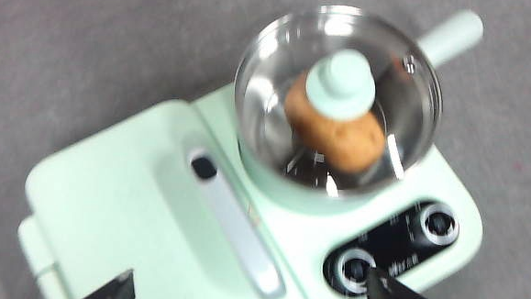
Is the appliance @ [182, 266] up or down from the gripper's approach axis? It's down.
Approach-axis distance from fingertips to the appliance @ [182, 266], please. Estimated 18.8 cm.
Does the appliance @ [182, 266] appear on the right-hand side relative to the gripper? no
